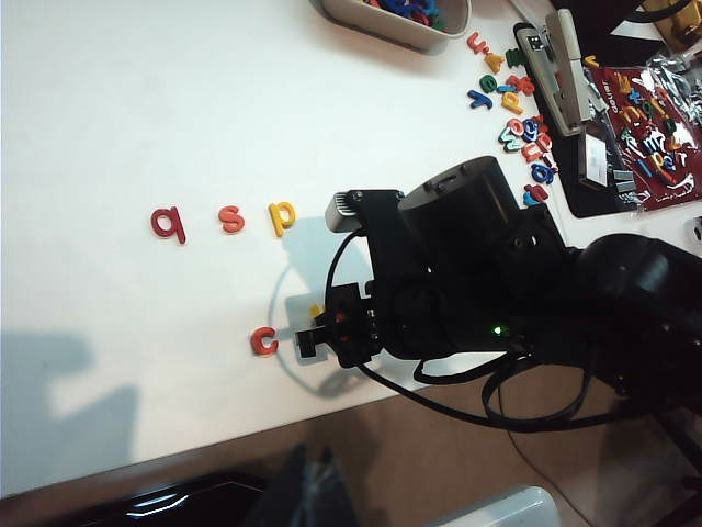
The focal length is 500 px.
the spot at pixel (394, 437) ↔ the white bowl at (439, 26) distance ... 97 cm
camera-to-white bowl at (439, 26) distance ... 61 cm
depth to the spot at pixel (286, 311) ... 45 cm
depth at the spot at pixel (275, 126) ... 49 cm
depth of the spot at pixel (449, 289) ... 28 cm
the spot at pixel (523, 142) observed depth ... 64 cm
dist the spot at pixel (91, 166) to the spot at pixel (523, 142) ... 49 cm
